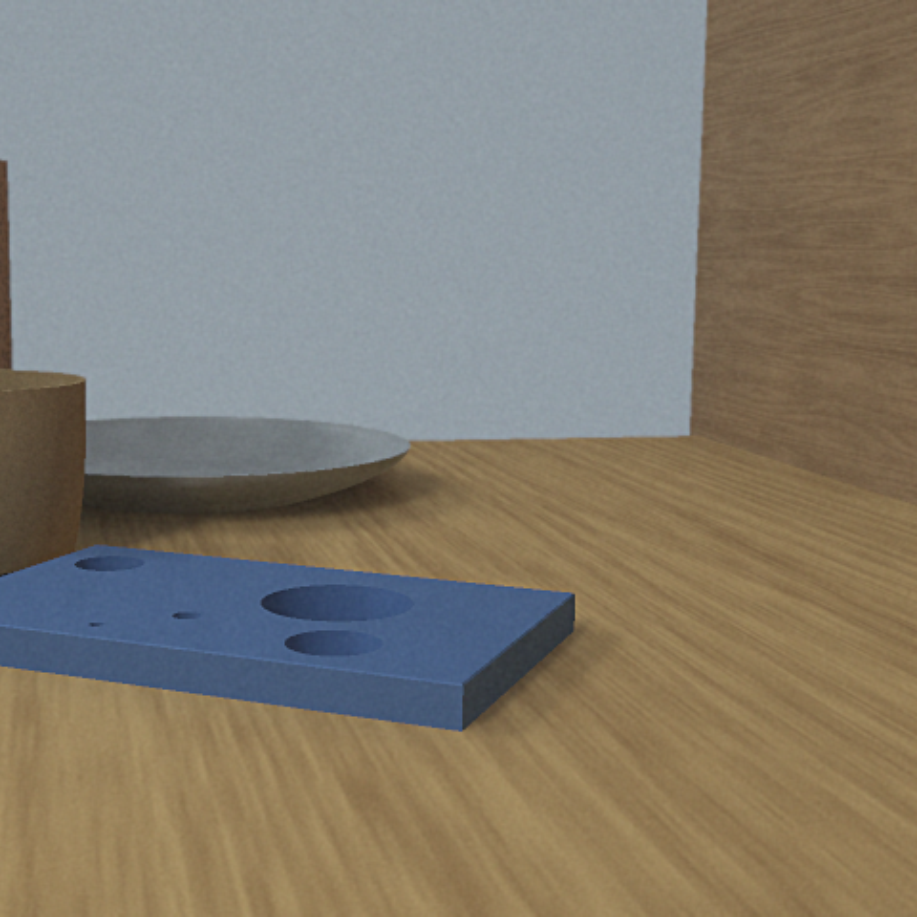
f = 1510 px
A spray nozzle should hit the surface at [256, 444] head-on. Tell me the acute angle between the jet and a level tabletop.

64°

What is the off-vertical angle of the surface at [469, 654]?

90°

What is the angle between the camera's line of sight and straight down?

82°

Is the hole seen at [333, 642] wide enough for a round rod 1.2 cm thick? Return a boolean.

true

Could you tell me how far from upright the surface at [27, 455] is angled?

2°

